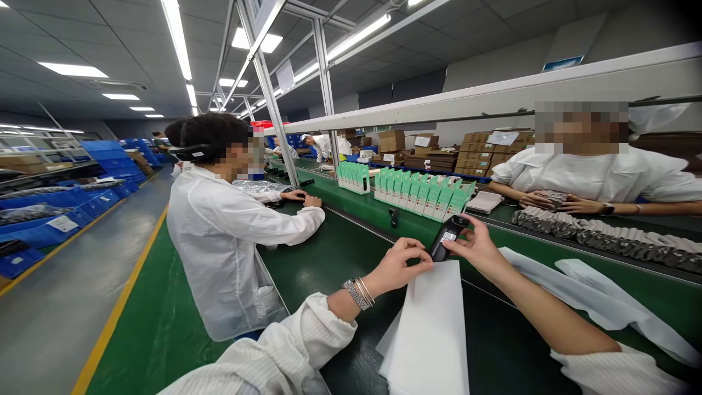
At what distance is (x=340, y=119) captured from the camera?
1.841 feet

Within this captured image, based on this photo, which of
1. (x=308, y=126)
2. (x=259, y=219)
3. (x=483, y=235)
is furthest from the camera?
(x=308, y=126)

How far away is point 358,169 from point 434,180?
1.340 ft

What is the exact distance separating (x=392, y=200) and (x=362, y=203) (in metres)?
0.25

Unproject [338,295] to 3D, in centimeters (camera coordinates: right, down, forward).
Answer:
(-1.5, 21.8, 29.4)

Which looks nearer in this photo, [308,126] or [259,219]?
[259,219]

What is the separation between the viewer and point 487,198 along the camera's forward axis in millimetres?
795

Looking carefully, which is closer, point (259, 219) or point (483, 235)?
point (483, 235)

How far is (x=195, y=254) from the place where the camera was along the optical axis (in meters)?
0.52

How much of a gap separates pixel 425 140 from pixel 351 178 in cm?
331.6

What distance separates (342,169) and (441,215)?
65.2 centimetres

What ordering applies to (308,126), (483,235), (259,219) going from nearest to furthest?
(483,235), (259,219), (308,126)

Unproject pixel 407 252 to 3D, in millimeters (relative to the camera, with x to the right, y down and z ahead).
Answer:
(114, 134, 324)

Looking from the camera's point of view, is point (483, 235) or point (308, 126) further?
point (308, 126)

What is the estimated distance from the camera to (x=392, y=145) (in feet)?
14.65

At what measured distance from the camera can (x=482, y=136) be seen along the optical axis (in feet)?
8.95

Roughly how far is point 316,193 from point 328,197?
11.1cm

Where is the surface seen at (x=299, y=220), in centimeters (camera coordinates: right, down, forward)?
(-16.4, 9.7, 59.5)

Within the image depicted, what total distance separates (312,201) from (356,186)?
0.996ft

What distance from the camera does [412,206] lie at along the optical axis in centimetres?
75.3

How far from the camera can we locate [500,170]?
0.90 metres

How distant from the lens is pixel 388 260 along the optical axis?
1.060ft

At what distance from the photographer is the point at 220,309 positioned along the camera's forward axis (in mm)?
604
